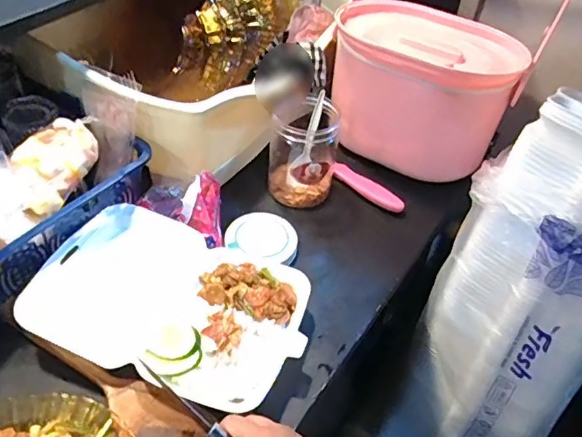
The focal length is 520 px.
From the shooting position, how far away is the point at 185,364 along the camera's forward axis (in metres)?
0.493

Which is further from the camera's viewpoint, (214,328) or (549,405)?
(549,405)

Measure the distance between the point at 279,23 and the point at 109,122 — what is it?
0.327 metres

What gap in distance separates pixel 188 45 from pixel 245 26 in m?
0.098

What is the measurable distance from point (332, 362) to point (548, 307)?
0.246m

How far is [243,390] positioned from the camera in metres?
0.504

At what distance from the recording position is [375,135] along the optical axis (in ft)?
2.486

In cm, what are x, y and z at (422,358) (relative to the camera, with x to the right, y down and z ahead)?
(18.4, 19.7, 73.9)

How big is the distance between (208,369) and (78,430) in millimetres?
124

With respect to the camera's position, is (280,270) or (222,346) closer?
(222,346)

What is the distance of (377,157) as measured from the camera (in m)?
0.785

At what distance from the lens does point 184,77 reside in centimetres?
76.4

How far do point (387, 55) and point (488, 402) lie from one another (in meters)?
0.456

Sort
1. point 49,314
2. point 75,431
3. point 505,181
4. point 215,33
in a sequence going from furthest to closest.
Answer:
point 215,33 → point 505,181 → point 49,314 → point 75,431

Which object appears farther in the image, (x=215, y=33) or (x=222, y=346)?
(x=215, y=33)

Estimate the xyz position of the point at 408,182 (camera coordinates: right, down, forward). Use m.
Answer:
(0.174, -0.054, 0.782)

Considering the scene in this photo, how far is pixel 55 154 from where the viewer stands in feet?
1.851

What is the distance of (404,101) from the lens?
0.687 m

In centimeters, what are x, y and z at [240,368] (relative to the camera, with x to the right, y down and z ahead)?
(-4.9, 14.6, 51.0)

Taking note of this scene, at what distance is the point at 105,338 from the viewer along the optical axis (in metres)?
0.504

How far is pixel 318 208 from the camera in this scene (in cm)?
72.6

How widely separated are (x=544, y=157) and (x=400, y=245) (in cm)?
21.1

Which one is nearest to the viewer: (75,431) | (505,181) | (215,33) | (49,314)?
(75,431)
